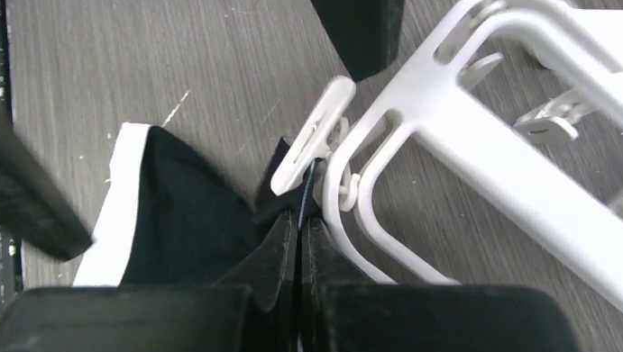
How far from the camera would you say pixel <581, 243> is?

146 millimeters.

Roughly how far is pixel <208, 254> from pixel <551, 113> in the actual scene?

202 millimeters.

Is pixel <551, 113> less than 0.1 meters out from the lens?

No.

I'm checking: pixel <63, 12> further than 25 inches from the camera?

No.

